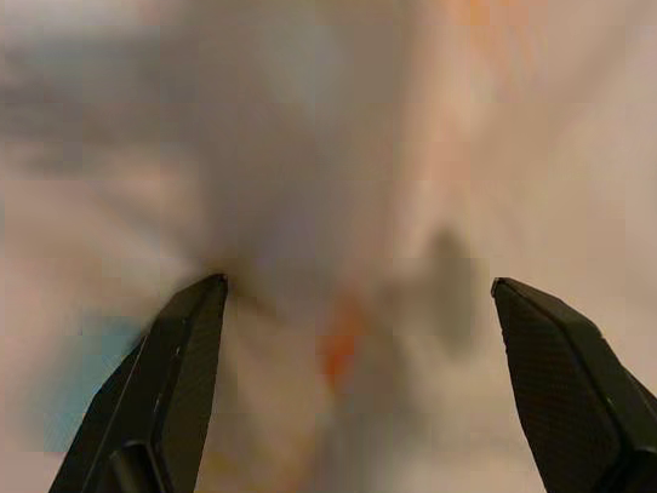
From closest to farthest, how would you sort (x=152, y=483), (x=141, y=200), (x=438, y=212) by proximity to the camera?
(x=152, y=483) < (x=141, y=200) < (x=438, y=212)

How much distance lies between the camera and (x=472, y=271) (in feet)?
0.442

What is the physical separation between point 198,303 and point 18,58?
0.051 meters

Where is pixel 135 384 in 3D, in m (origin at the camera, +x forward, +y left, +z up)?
(0.073, 0.029, -0.021)

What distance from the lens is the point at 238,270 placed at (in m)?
0.109

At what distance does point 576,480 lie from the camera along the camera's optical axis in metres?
0.080

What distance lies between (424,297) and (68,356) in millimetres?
84

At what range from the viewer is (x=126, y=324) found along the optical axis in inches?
3.82

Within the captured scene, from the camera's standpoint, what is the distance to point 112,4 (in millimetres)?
80

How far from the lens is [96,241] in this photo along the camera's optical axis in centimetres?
9.5

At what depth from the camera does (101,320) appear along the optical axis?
9.5 cm

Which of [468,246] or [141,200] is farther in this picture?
[468,246]

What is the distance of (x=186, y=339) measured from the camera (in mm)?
81

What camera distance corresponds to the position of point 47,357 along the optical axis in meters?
0.090

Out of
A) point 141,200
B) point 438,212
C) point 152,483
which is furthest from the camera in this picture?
point 438,212

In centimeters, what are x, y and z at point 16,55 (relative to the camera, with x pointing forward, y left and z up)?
(7.9, 5.1, 3.2)

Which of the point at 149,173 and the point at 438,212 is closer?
the point at 149,173

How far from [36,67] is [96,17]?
0.043 feet

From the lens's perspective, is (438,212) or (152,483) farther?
(438,212)

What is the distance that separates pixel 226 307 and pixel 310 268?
22mm

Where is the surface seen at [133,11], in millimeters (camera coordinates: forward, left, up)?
(82, 33, 40)

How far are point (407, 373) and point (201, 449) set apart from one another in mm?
62

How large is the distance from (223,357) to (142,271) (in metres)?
0.027
